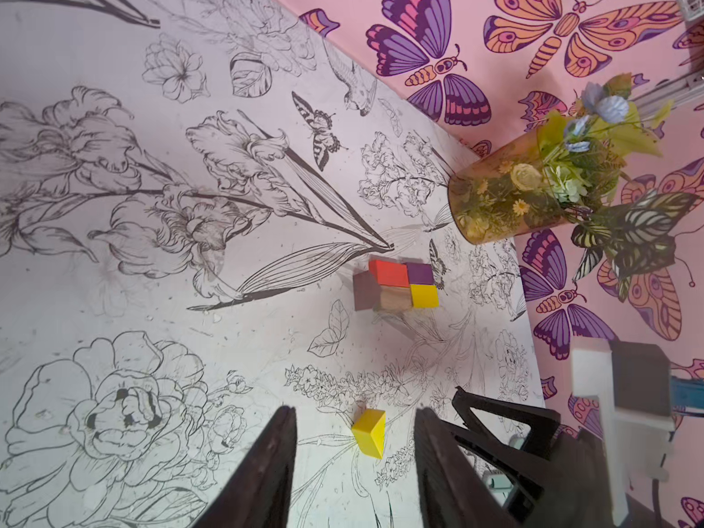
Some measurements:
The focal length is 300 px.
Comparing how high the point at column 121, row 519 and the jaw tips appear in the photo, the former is lower.
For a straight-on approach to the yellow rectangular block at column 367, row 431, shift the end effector 1.0 centimetres to the right and 19.9 centimetres down.
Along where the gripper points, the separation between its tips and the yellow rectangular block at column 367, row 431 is 13.3 centimetres.
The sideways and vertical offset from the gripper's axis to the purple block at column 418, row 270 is 8.8 centimetres to the right and 13.1 centimetres down.
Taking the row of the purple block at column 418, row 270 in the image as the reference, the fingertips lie below it.
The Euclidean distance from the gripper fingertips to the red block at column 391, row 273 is 30.6 centimetres.
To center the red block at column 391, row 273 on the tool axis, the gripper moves 4.4 centimetres to the right and 11.4 centimetres down.
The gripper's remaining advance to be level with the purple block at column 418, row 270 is 32.0 centimetres.
